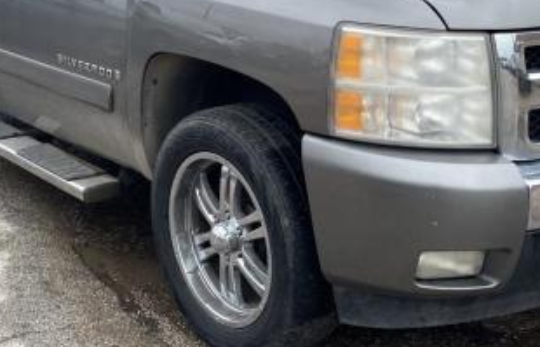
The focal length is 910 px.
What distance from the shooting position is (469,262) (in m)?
2.42

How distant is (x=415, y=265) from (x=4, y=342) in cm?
163

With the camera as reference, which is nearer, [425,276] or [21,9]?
[425,276]

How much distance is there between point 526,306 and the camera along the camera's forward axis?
8.42ft

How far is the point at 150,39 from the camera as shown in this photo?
10.2 feet

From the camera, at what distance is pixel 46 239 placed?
14.0ft

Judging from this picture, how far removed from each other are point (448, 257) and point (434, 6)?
0.66 m

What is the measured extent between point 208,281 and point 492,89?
135 cm

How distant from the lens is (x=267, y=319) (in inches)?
112

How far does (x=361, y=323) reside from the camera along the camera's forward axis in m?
2.65

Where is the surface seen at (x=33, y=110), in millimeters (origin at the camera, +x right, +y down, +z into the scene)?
(-1058, -284, 4153)

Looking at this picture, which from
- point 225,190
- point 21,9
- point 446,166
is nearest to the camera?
point 446,166

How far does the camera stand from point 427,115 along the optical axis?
2.34 meters

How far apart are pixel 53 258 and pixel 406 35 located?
7.44ft

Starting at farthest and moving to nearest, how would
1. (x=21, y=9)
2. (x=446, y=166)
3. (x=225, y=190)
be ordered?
(x=21, y=9) → (x=225, y=190) → (x=446, y=166)

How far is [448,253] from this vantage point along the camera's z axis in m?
2.39

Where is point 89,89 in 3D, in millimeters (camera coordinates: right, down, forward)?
(-696, -325, 3563)

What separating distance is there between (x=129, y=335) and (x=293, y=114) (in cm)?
114

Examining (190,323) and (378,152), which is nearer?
(378,152)

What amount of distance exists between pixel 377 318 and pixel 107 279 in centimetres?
156

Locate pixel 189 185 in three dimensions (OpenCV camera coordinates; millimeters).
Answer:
(-279, 41, 3180)

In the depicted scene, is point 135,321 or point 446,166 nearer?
point 446,166

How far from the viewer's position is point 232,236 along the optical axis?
3.01 meters
